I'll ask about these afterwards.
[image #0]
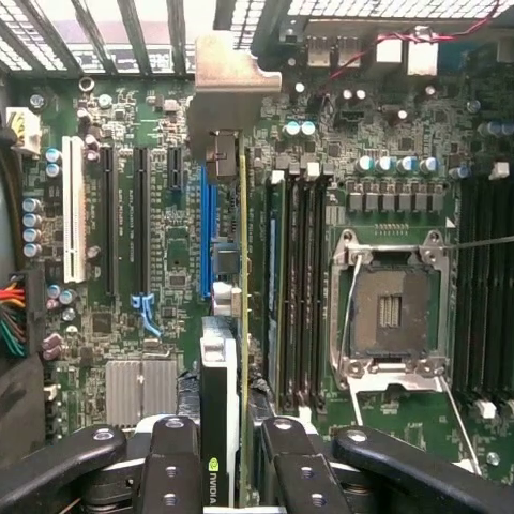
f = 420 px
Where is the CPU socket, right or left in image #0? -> Right.
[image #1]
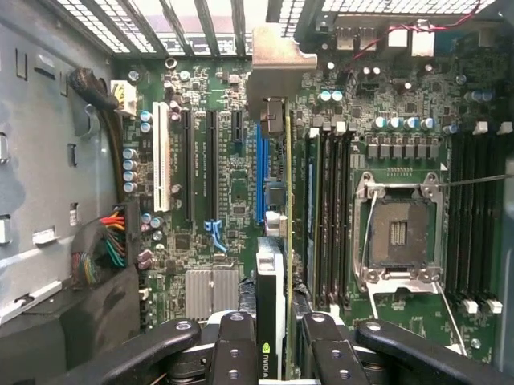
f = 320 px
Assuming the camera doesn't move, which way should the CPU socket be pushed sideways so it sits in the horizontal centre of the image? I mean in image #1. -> Left.
